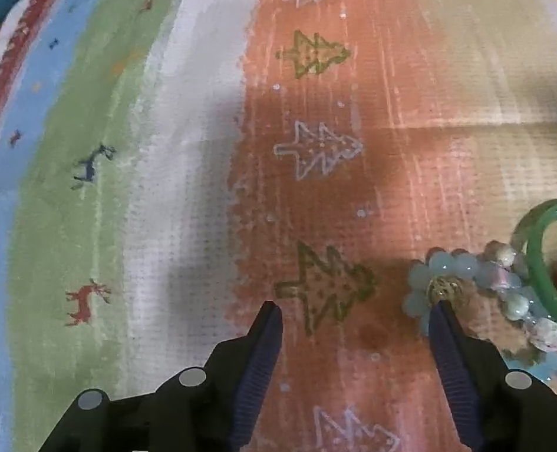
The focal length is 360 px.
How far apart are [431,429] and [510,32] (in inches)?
9.12

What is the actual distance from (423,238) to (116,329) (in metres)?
0.156

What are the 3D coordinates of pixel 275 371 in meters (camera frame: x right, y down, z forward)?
(-0.003, 0.060, 0.142)

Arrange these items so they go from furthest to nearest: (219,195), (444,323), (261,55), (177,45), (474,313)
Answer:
(177,45) > (261,55) > (219,195) > (474,313) > (444,323)

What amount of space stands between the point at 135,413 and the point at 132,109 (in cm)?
18.9

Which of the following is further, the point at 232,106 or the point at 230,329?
the point at 232,106

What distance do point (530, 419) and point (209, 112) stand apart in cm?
19.7

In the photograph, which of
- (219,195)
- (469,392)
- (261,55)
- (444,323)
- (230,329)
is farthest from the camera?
(261,55)

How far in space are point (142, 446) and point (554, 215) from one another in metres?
0.185

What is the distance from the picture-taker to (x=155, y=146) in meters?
0.196

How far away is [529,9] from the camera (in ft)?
0.568

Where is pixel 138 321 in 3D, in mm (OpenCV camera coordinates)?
(-71, 46, 166)

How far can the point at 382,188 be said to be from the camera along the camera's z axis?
158 millimetres

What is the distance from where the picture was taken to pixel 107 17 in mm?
269

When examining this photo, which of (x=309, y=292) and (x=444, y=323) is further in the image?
(x=309, y=292)

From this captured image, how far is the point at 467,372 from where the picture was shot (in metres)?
0.074

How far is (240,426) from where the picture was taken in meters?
0.076

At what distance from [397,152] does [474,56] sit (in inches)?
3.36

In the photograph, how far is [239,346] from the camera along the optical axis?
3.78 inches

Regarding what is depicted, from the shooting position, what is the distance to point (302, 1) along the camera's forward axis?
8.33 inches

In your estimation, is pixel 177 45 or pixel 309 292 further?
pixel 177 45

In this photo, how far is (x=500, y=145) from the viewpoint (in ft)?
0.499

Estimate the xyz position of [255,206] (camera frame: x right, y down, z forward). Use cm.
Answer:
(-1.1, -0.9, 16.8)
